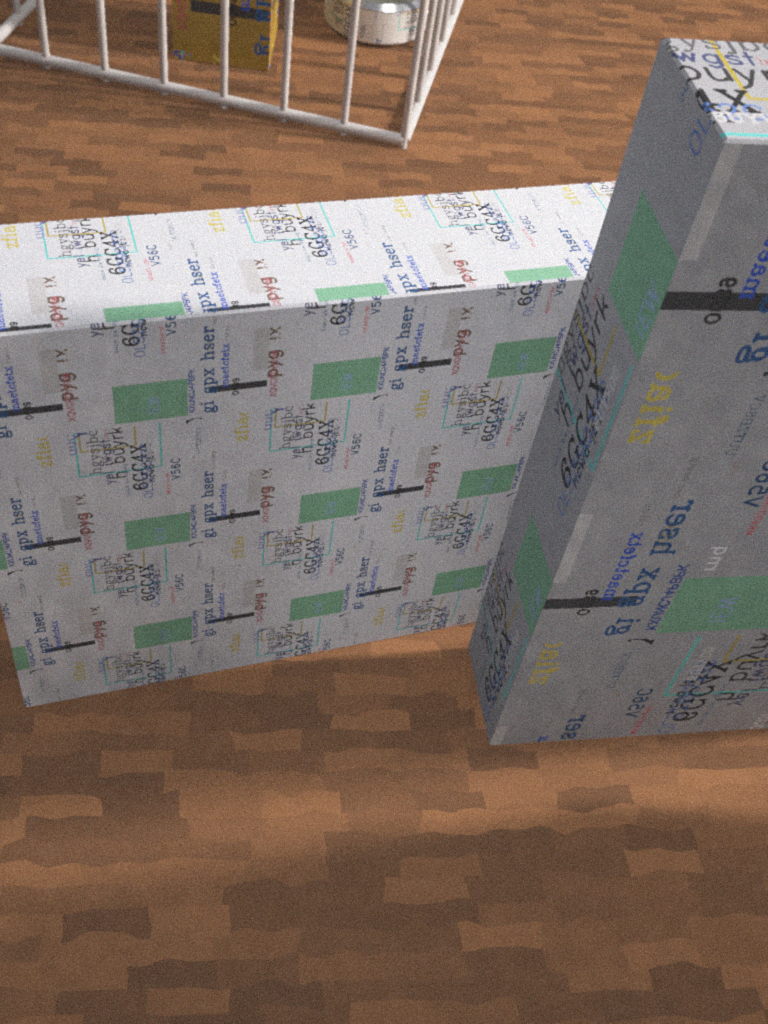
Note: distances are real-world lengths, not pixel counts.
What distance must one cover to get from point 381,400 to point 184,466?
0.239 feet

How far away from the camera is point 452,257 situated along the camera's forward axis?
1.213ft

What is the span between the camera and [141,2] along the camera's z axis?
894mm

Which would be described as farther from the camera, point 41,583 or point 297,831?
point 297,831

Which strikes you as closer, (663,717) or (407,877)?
(407,877)

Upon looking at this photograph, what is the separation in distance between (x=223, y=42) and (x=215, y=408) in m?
0.497

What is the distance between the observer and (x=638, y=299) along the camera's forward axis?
313 millimetres

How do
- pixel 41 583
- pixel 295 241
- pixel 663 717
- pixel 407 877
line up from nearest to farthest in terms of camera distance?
pixel 295 241 → pixel 41 583 → pixel 407 877 → pixel 663 717

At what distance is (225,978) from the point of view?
0.404 metres

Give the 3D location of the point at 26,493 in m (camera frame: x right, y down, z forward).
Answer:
(-0.121, -0.006, 0.370)

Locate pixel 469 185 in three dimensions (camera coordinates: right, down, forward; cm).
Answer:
(6.0, -23.1, 77.4)

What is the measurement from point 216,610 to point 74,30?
23.59 inches

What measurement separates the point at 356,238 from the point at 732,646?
22.3 cm

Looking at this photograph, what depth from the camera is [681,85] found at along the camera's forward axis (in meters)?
0.283

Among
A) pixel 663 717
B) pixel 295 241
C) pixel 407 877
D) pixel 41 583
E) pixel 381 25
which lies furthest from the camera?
pixel 381 25

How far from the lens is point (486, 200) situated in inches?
15.55

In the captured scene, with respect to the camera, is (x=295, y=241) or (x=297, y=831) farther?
(x=297, y=831)

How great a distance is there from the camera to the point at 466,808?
1.509 feet

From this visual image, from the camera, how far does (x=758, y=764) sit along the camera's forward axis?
0.491m

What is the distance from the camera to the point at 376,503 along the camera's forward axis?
0.431 metres

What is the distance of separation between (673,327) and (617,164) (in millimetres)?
561

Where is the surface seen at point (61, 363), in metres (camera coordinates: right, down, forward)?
(-0.098, -0.045, 0.333)

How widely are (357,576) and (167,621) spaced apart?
81 millimetres
